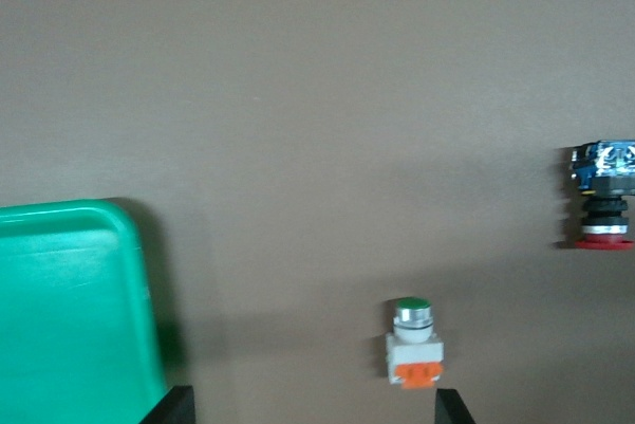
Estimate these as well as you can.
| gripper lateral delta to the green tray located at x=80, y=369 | Left by 190 millimeters. |
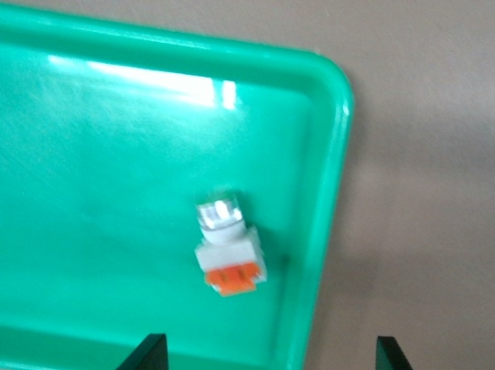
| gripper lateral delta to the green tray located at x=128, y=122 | Left by 97 millimeters. |
